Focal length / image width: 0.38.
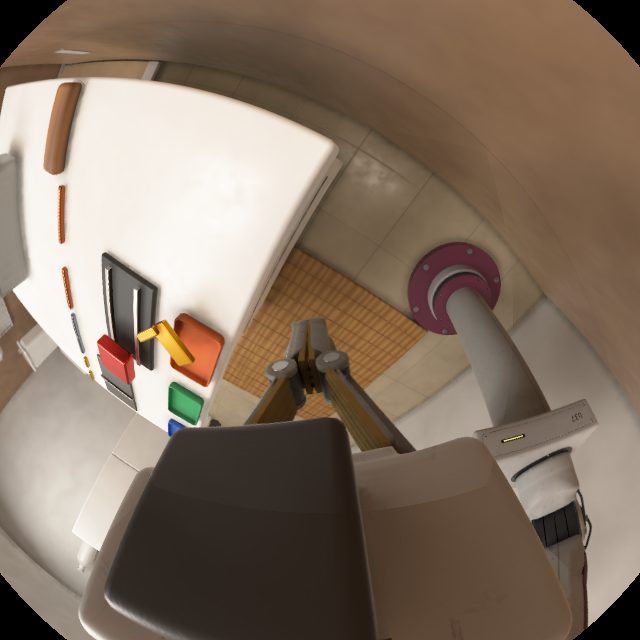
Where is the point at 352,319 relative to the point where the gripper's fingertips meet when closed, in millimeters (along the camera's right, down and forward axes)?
(166, -18, 1034)

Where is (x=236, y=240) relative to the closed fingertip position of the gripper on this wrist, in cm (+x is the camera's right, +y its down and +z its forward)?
(-8.4, -10.2, 7.4)

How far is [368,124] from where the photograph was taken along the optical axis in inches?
26.84

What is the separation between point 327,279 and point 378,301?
0.260 m

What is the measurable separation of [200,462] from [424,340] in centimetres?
135.1

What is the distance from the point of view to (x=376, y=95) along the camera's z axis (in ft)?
1.197

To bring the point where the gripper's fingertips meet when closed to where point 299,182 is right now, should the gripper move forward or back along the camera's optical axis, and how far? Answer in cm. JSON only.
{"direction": "forward", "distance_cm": 3.2}

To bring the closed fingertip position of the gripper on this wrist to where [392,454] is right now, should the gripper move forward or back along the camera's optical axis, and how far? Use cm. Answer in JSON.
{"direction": "back", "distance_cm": 12.0}

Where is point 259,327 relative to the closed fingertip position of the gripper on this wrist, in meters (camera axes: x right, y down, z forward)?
(-0.327, 0.025, 1.154)

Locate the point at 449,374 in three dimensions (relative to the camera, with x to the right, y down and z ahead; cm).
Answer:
(80.4, 33.8, 135.7)

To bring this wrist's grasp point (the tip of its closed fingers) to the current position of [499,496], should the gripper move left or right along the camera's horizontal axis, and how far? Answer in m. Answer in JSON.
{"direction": "right", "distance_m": 0.040}

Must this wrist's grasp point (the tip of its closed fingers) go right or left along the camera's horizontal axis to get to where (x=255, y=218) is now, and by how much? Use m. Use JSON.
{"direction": "left", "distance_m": 0.059}

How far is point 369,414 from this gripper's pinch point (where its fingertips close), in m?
0.094

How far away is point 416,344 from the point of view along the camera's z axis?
126.7 cm

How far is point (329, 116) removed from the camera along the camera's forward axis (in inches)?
28.43

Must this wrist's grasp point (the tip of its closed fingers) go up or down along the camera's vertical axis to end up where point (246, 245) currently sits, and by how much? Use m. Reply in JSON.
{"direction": "up", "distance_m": 0.096}

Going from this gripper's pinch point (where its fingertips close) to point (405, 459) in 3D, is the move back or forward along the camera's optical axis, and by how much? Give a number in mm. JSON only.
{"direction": "back", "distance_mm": 127}

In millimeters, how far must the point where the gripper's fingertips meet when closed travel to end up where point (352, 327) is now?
1074

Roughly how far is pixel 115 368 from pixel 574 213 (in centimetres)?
81.4

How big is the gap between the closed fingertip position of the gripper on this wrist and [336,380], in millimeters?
68
